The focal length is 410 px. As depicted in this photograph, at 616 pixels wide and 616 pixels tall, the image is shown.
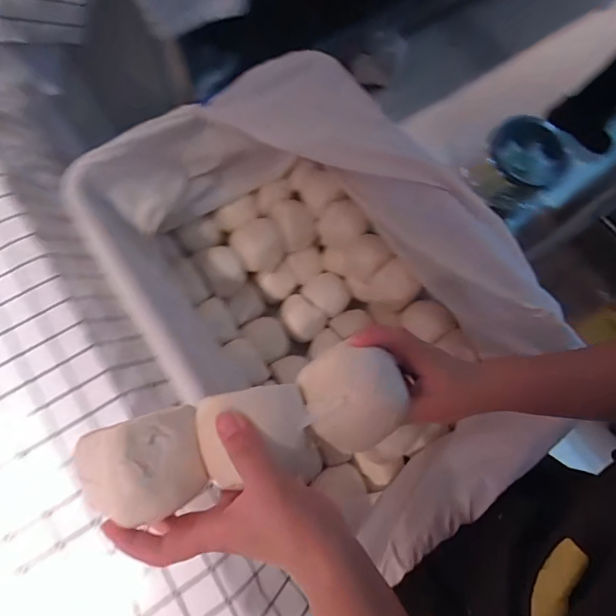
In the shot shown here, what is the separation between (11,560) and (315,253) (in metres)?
0.613

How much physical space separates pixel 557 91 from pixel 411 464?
1.634 metres

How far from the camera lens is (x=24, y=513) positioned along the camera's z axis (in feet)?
1.455

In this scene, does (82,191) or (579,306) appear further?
(579,306)

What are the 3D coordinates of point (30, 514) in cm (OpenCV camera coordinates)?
(-30.0, 22.3, 44.3)

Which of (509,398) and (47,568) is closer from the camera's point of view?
(509,398)

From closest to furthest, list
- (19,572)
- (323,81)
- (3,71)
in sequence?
(19,572) → (323,81) → (3,71)

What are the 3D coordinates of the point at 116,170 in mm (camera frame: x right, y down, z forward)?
(-252, -181, 540)

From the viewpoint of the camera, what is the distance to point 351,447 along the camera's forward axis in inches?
12.62

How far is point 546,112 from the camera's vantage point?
1.666 meters

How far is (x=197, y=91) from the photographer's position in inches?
56.52

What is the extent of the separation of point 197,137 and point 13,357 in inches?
14.36

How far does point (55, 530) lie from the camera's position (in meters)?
0.441

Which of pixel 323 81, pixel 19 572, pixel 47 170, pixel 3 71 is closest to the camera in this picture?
pixel 19 572

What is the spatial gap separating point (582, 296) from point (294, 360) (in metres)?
1.170

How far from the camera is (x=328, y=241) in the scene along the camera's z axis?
2.468ft

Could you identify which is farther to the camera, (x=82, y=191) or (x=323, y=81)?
(x=323, y=81)

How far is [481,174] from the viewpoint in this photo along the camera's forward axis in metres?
1.374

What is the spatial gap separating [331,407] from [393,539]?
22.5cm

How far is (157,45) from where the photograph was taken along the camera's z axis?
118.4 centimetres

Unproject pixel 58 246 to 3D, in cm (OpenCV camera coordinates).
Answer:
(-33.7, -8.3, 55.5)

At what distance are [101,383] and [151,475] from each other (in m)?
0.269

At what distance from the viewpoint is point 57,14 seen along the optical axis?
35.15 inches
